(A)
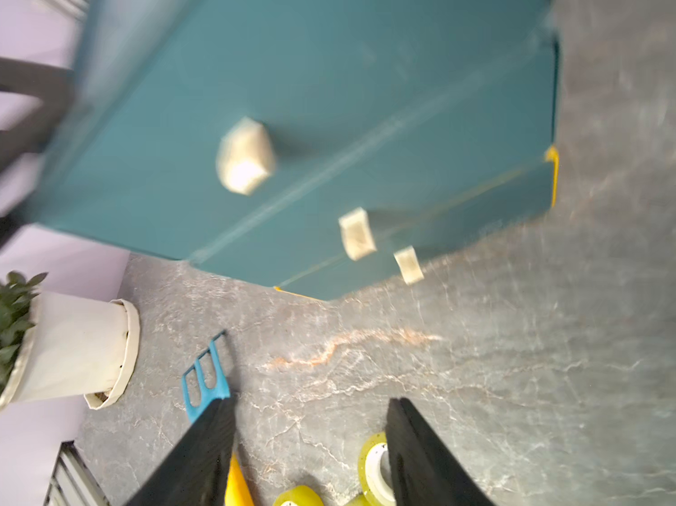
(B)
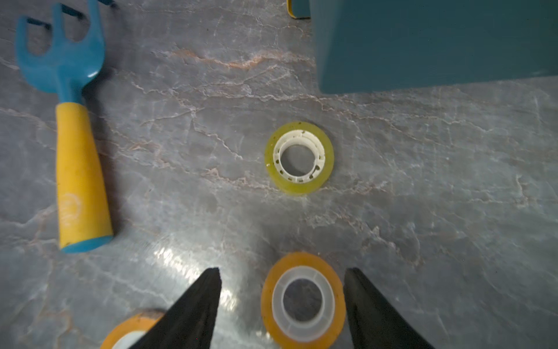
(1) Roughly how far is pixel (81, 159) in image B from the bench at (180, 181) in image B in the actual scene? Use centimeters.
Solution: 6.7 centimetres
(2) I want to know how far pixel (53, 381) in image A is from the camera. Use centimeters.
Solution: 37.2 centimetres
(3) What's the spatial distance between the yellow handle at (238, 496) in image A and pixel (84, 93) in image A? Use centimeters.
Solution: 30.9 centimetres
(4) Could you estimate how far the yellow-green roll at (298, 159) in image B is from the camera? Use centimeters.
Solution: 14.9 centimetres
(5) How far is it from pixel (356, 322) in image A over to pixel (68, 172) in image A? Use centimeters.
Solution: 22.2 centimetres
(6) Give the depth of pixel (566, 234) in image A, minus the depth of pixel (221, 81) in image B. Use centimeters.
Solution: 4.4 centimetres
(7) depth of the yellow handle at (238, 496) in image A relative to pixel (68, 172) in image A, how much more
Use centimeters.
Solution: 17.7 centimetres
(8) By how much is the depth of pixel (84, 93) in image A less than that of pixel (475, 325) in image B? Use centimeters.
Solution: 3.6 centimetres
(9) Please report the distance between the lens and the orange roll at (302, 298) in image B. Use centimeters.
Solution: 13.0 centimetres
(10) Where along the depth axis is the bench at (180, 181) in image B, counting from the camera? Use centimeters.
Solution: 14.9 centimetres
